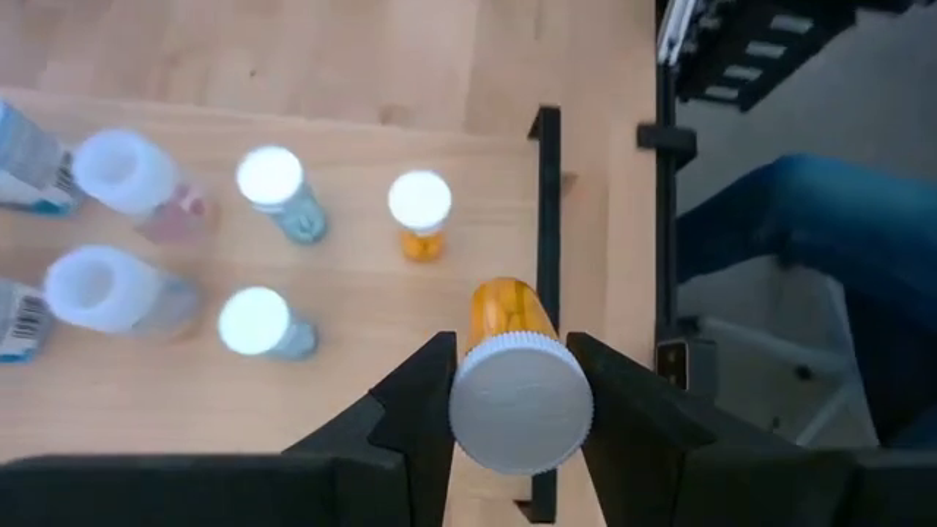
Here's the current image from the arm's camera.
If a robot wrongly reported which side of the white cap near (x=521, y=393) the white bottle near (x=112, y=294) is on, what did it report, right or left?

right

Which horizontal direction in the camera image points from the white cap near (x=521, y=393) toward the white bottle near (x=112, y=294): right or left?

left

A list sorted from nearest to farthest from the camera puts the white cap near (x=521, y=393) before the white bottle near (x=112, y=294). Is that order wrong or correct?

correct

